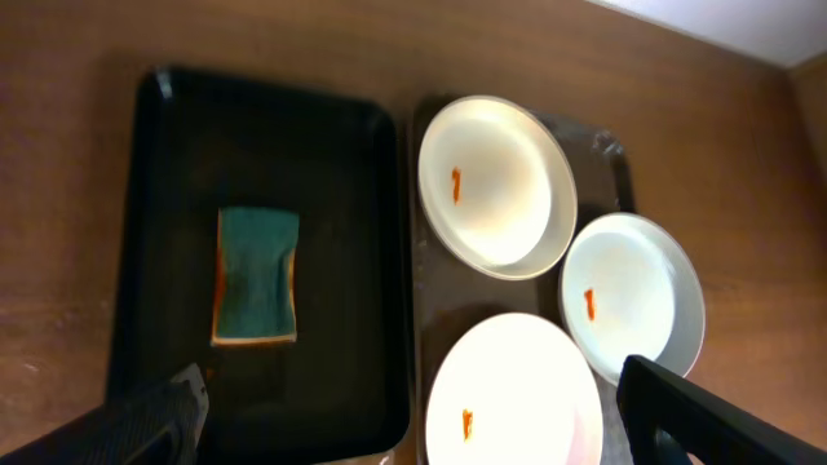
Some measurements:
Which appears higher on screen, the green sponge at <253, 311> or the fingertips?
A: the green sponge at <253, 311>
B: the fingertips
A: the green sponge at <253, 311>

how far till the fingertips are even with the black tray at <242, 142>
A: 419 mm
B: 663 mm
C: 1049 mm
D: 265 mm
D: 265 mm

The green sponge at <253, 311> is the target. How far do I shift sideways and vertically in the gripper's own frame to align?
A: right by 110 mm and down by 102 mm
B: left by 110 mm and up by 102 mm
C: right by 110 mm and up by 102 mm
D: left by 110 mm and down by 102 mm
D: left by 110 mm and down by 102 mm

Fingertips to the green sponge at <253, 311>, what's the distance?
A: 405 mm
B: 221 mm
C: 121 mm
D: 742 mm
B: 221 mm

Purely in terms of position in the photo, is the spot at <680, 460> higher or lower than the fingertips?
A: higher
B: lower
B: lower

